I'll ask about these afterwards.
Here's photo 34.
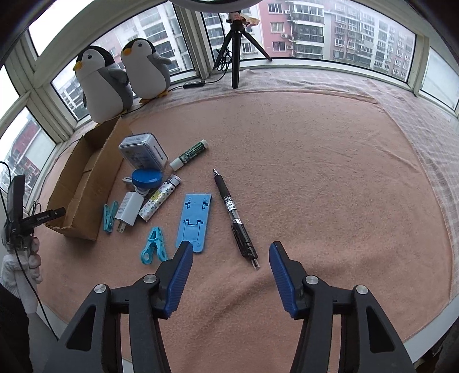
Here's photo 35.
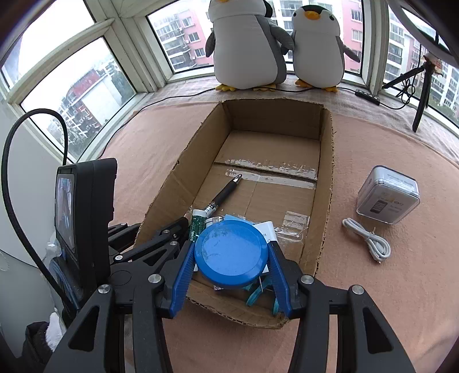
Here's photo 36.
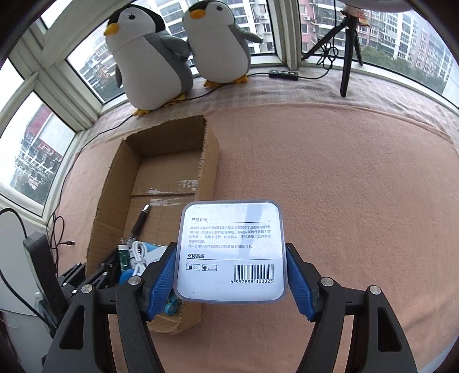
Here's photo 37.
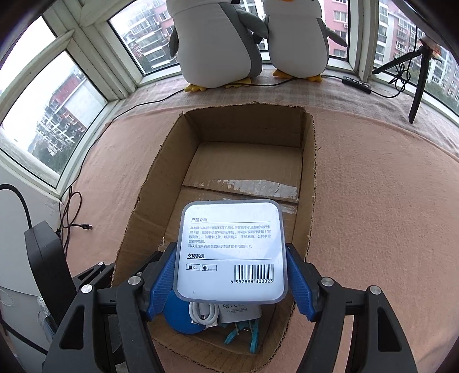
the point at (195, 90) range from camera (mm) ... 343
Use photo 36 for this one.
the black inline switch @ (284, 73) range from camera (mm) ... 318
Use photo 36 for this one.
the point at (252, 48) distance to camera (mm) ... 336
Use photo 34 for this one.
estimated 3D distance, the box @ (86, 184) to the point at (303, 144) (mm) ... 360
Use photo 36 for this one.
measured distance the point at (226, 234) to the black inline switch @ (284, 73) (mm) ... 395
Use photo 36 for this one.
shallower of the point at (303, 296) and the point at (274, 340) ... point at (303, 296)
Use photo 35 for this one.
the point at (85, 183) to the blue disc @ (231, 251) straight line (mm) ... 98
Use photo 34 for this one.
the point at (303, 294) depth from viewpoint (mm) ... 71
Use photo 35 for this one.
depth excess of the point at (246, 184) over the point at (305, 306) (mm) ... 175
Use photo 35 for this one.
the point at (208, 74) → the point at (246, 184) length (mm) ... 458
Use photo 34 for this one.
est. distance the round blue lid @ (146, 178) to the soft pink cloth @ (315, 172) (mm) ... 247
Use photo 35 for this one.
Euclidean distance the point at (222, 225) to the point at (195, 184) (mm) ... 136
